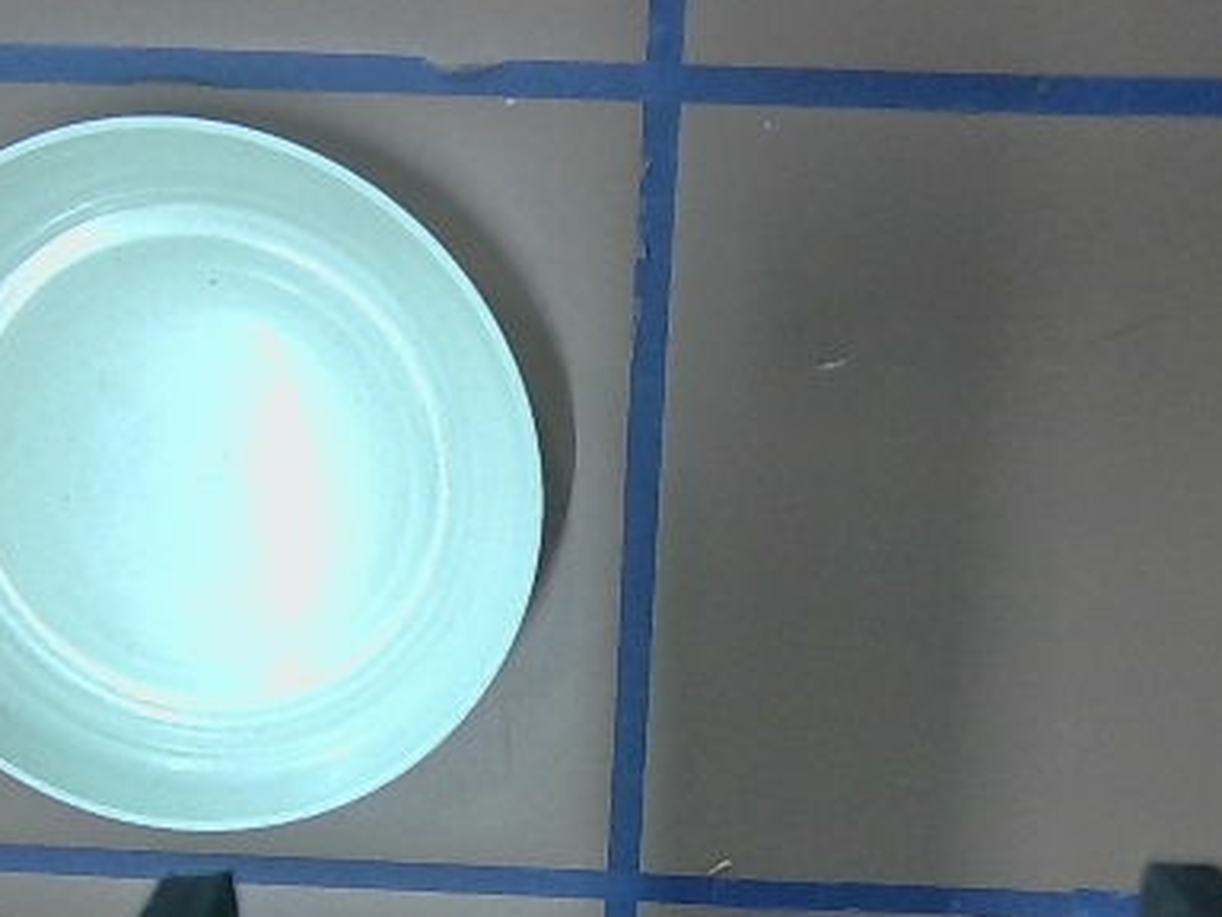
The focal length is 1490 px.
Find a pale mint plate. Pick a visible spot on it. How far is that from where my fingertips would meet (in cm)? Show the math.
Where the fingertips would meet: at (687, 901), depth ≈ 15.9 cm
Pale mint plate: at (182, 463), depth ≈ 41.7 cm
Forward = object depth - fingertip depth = 41.7 - 15.9 = 25.8 cm
Right of the fingertips ≈ -12.3 cm
Down from the fingertips ≈ -6.0 cm
Total distance = sqrt(forward^2 + right^2 + down^2) = sqrt(25.8^2 + (-12.3)^2 + (-6.0)^2) = 29.2 cm
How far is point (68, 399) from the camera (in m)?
0.413
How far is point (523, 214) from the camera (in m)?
0.402
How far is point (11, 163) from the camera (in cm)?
37.9
